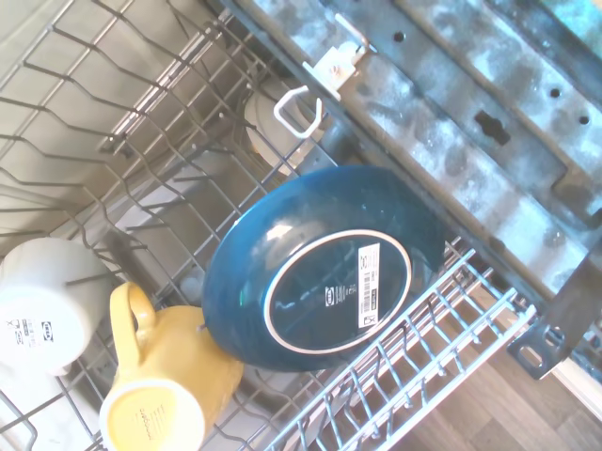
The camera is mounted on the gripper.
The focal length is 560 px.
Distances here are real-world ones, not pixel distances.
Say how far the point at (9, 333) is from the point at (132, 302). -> roughly 10.4 cm
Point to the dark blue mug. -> This photo doesn't show any dark blue mug.
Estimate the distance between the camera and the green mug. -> I can't spot any green mug.
